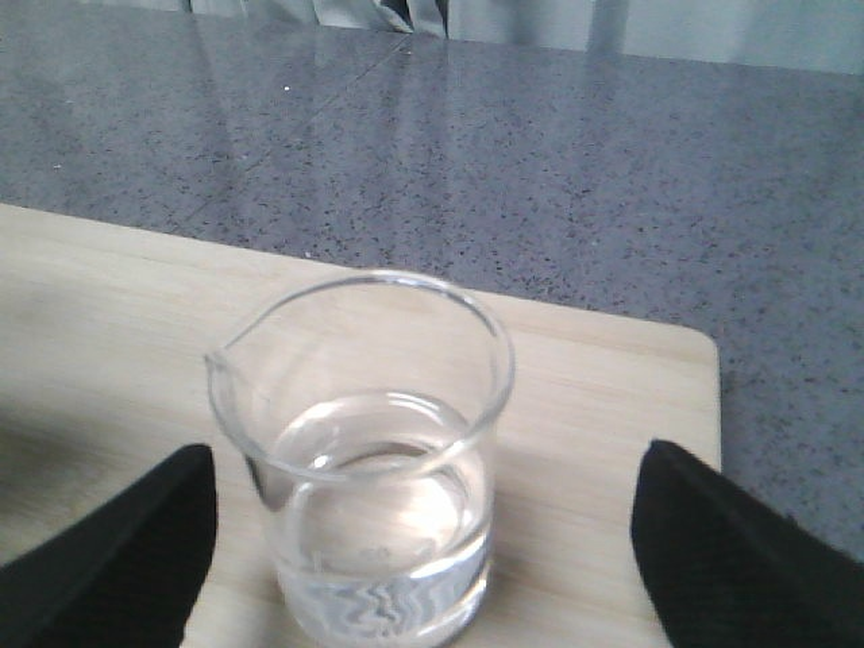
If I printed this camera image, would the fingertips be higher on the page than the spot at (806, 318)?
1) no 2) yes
1) no
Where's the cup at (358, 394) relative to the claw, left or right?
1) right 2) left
2) left
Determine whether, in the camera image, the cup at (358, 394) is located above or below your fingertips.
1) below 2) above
2) above
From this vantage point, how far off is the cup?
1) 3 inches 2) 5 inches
2) 5 inches
